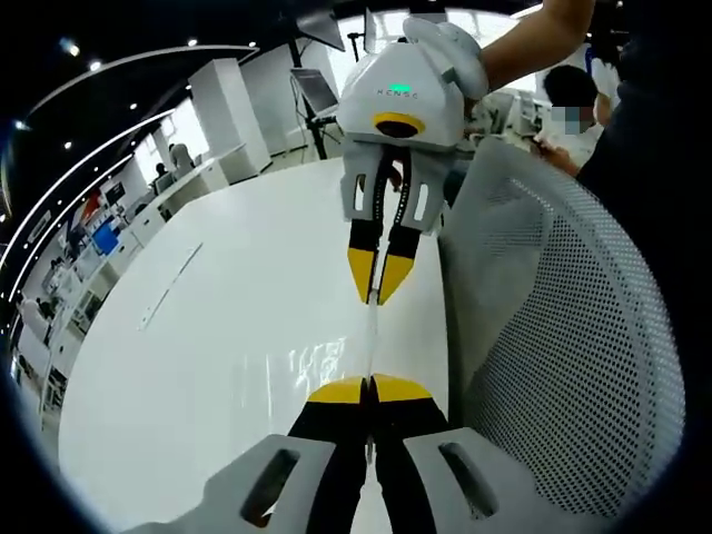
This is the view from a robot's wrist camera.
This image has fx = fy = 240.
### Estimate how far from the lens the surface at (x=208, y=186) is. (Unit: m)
2.494 metres

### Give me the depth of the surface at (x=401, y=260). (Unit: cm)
17.7 centimetres

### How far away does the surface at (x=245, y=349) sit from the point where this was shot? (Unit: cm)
26.9 centimetres

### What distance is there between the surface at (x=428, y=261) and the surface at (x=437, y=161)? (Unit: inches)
7.2 inches

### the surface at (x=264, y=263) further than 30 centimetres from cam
Yes

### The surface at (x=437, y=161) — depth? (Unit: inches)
5.9 inches

